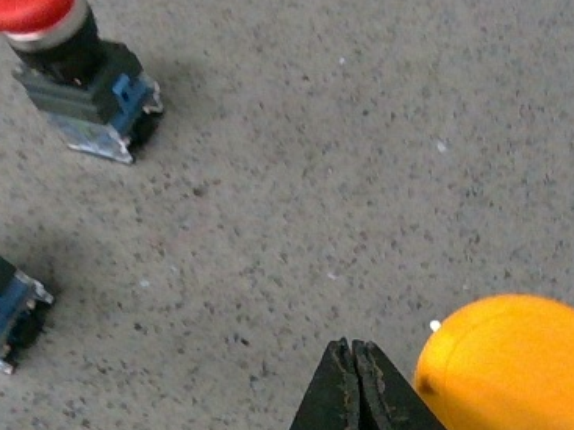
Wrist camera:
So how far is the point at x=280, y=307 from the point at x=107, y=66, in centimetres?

It comes to 10.3 centimetres.

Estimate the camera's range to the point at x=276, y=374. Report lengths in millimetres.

Depth: 194 millimetres.

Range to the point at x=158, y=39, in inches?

About 11.1 inches from the camera.

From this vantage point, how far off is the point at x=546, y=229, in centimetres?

That's 20.5 centimetres.

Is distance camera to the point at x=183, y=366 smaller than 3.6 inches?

No

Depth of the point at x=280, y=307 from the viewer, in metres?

Its depth is about 0.205 metres.

